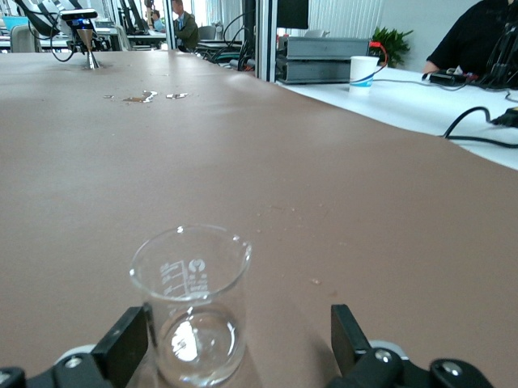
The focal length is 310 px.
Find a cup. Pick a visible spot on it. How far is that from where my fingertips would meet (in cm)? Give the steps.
Where the fingertips would meet: at (240, 309), depth ≈ 16.4 cm
Cup: at (188, 271), depth ≈ 18.1 cm
Ahead = object depth − fingertip depth = 18.1 − 16.4 = 1.7 cm
Right of the fingertips ≈ -3.1 cm
Down from the fingertips ≈ -1.6 cm
Straight-line distance = √(ahead² + right² + down²) = √(1.7² + (-3.1)² + (-1.6)²) = 3.9 cm
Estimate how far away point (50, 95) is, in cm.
67.3
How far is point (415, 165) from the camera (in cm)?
37.4
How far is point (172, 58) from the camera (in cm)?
135.2
